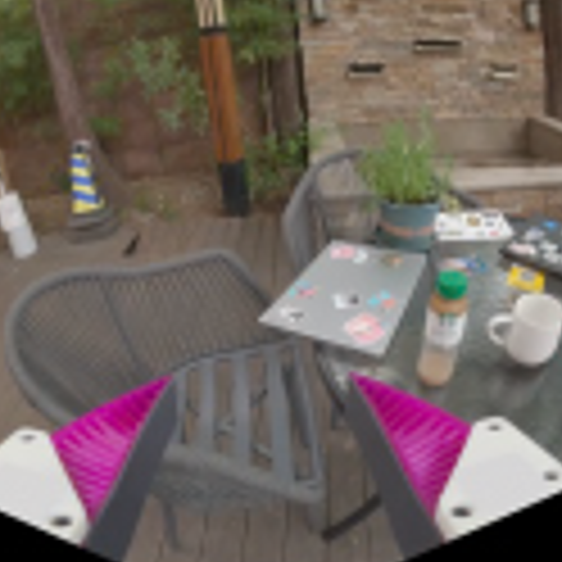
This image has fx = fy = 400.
Is the stone wall at pixel 410,47 nearer the camera than the metal chair at pixel 183,333, or is it the reverse?

the metal chair

Straight-line distance, the bottle at pixel 446,319 to the metal chair at pixel 183,333? Report lengths in millimetres. No need to be exact.

726 mm

I want to know how far the stone wall at pixel 410,47 is from point 201,546. Report lengths in millimetres. No need to be exact.

4076 mm

Between point 197,305 and the bottle at pixel 446,319, which is nearer the lens?

the bottle at pixel 446,319

Estimate the camera's range to point 523,124. Report lengths in millimetres. No need to be exact.

3604 mm

Estimate the real-world distance between point 351,301 and point 197,305. Report lengths in millimetres. No need to be exact.

466 mm

